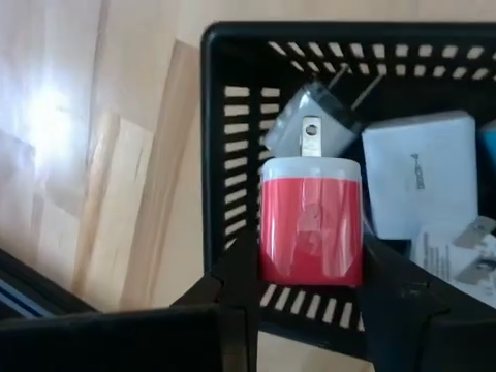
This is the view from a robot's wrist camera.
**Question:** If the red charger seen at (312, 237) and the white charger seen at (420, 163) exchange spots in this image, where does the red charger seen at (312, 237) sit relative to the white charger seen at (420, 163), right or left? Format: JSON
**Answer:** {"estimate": "right"}

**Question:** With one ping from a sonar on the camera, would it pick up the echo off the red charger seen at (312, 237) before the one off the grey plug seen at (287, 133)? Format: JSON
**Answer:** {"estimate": "yes"}

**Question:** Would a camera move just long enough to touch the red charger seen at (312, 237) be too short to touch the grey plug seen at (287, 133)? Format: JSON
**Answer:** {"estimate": "yes"}

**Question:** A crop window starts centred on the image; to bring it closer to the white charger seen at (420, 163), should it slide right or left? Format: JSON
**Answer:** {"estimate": "right"}

